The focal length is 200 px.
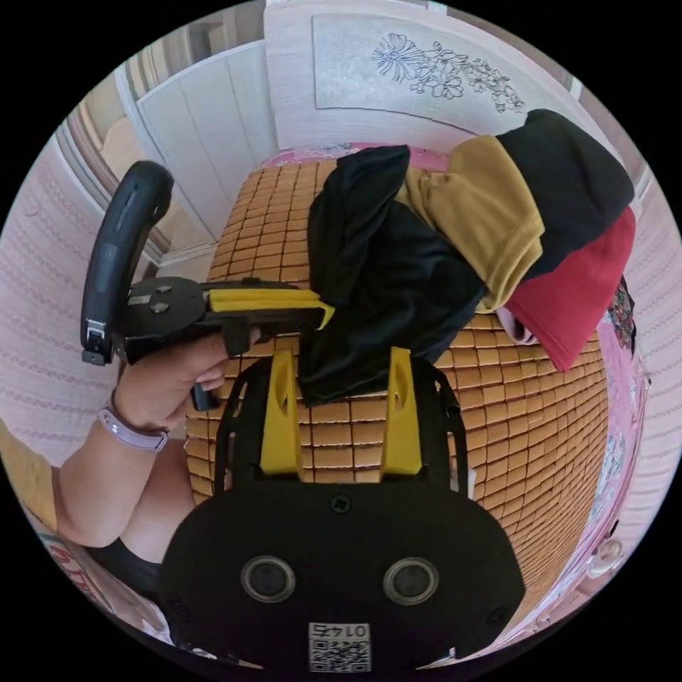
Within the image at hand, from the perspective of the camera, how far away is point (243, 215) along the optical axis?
0.338 metres

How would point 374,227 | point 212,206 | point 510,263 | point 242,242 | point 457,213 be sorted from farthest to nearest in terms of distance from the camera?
1. point 212,206
2. point 242,242
3. point 374,227
4. point 457,213
5. point 510,263

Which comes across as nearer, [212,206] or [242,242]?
[242,242]

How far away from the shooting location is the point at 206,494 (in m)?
0.190

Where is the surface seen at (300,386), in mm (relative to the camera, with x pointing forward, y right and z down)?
(229, -50, 47)

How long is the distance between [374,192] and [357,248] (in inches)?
3.97

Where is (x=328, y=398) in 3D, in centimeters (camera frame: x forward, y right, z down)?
(23.1, -1.7, 6.1)

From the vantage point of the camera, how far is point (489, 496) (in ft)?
0.653

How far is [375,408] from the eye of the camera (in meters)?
0.237

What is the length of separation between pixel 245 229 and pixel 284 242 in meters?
0.103

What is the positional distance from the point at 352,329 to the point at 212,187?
1.187m

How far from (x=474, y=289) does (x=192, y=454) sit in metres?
0.427

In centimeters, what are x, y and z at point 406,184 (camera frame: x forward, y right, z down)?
(26.1, 10.8, -27.6)

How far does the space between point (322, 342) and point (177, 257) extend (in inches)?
64.64

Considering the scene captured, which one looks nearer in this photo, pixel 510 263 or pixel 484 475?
pixel 510 263

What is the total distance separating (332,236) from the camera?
0.896 ft

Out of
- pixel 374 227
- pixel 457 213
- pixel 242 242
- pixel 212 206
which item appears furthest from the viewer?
pixel 212 206

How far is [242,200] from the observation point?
357 millimetres

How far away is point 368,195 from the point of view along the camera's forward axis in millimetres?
249

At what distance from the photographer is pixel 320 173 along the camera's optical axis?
1.242 feet

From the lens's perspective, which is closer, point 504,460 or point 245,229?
point 504,460

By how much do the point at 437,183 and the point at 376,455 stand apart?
39.2 centimetres

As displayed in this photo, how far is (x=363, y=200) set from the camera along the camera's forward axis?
252mm
